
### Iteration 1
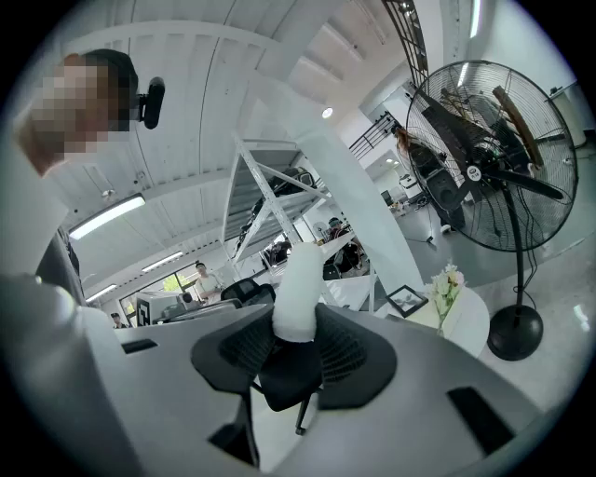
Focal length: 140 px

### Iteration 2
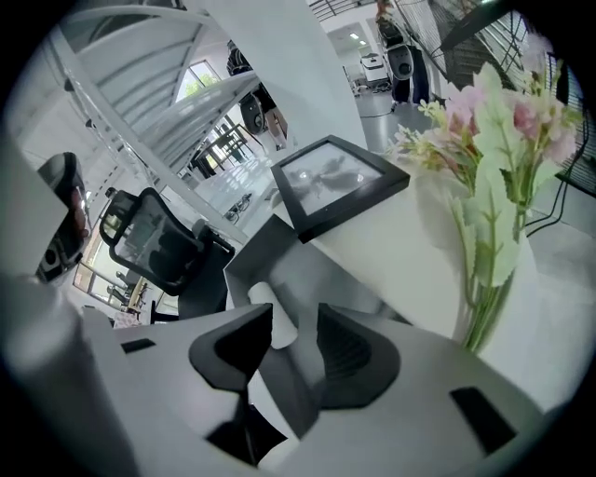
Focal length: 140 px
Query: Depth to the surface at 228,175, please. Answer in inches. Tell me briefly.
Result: 40.4 in or so.
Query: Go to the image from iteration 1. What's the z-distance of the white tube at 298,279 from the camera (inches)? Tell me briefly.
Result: Around 4.3 in.
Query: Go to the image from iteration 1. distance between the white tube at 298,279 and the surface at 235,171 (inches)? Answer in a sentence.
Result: That's roughly 41.1 in.
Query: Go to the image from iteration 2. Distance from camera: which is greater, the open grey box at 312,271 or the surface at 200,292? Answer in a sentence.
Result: It would be the surface at 200,292.
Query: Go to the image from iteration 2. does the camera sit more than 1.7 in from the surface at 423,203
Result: Yes
